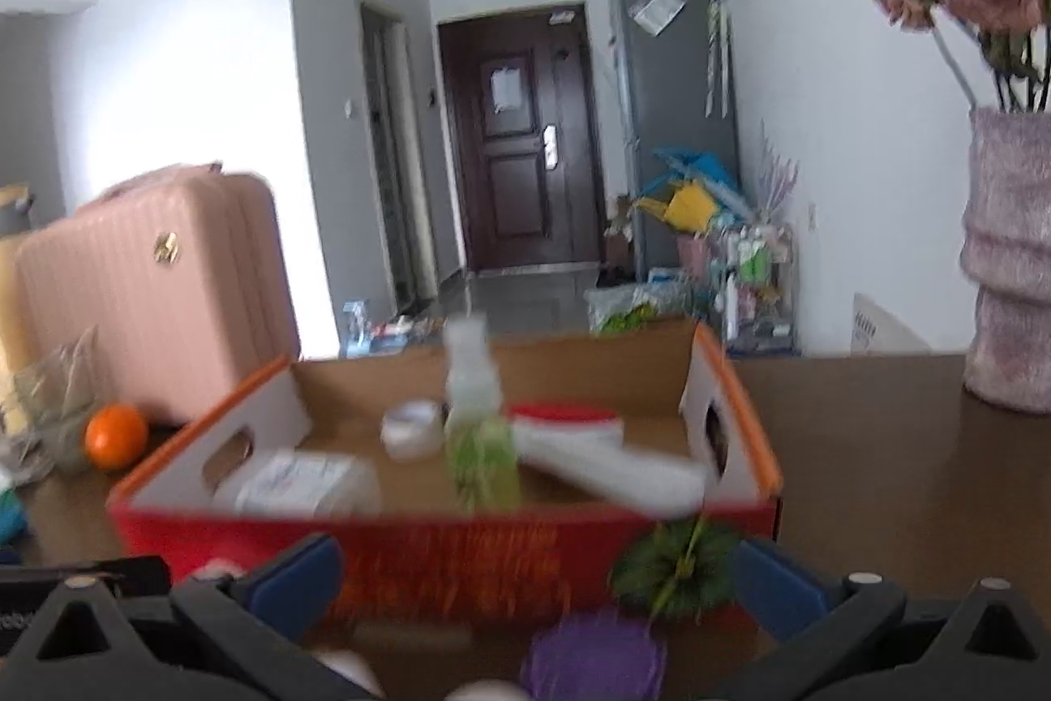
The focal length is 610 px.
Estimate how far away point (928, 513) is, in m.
0.30
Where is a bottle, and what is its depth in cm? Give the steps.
Pixel: (477, 432)
Endpoints: (446, 421), (501, 410)
Apparent size = √((501 - 446)² + (421 - 410)²) = 56 px
Actual size ≈ 2.6 cm
Distance from the camera = focal length · actual size / apparent size = 610 · 2.6 / 56 = 28.3 cm
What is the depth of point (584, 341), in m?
0.44
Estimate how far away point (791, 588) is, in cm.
9.9
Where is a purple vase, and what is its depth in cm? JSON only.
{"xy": [1035, 237], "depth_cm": 32.8}
